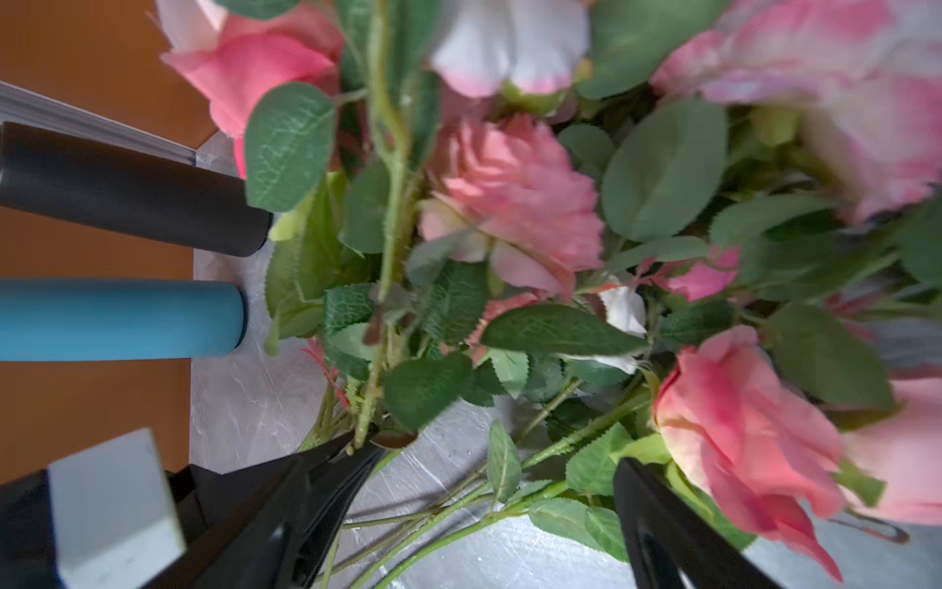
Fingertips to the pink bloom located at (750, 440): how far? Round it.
Close to 10 cm.
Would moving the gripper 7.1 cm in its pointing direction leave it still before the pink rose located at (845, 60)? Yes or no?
No.
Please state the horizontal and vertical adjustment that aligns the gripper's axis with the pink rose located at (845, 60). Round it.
Move 9 cm to the right and 10 cm up.
